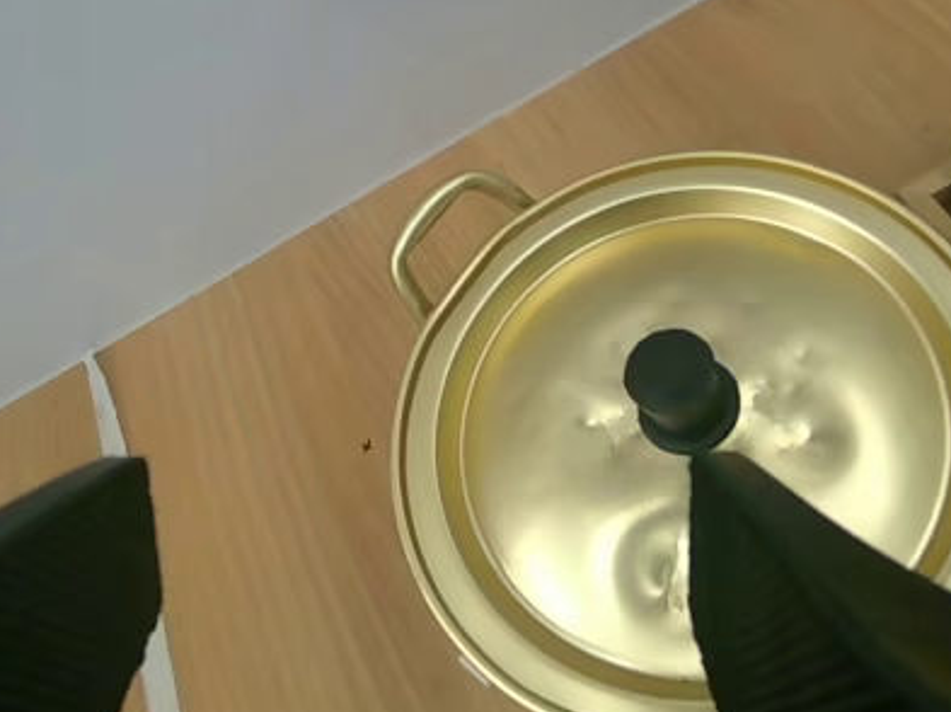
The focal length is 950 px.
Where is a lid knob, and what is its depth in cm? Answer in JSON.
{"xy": [678, 383], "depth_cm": 23.5}
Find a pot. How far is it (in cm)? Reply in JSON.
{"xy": [872, 354], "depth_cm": 25.3}
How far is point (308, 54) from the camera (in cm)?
37.5
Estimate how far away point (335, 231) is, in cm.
43.8
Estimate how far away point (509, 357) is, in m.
0.291
